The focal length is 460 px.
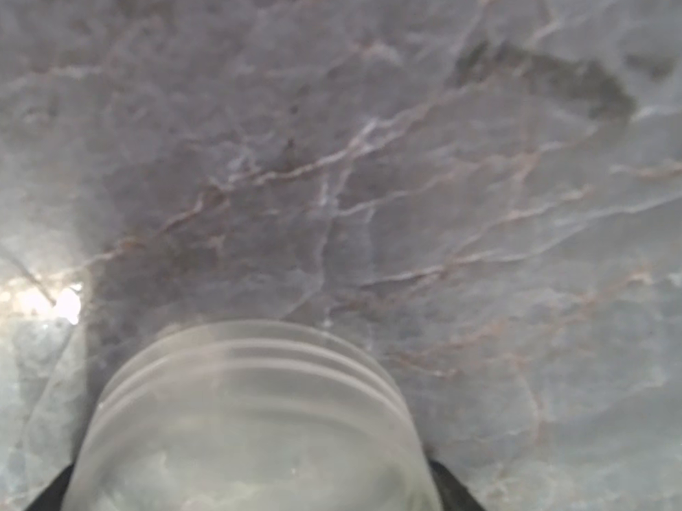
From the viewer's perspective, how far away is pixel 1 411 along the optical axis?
0.253 feet

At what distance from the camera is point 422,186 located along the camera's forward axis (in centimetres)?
7.2

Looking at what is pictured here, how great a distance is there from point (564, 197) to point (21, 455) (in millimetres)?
106

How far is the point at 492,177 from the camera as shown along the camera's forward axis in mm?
73

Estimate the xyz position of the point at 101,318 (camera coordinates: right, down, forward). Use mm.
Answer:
(-40, 10, 72)

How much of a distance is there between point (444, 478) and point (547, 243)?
0.047 metres

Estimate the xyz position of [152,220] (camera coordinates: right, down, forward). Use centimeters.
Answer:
(-2.9, -0.5, 6.6)

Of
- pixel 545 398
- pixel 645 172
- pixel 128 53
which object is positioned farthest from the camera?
pixel 545 398

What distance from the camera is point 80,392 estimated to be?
0.257 ft

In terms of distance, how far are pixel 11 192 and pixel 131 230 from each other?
1.8cm

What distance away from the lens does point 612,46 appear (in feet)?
0.221

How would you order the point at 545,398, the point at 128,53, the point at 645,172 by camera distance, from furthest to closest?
the point at 545,398 → the point at 645,172 → the point at 128,53

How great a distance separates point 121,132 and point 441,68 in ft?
0.145

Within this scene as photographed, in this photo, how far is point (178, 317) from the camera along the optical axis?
75mm

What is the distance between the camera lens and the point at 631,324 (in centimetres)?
9.2

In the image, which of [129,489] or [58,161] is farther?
[129,489]

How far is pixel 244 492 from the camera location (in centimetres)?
9.3

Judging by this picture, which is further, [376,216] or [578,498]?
[578,498]

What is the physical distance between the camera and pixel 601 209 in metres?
0.079

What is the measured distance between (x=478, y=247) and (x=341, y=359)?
1.11 inches

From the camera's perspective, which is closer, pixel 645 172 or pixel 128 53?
pixel 128 53

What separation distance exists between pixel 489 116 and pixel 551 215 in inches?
0.76

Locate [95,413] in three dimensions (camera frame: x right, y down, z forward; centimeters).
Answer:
(-4.6, 2.8, 8.0)
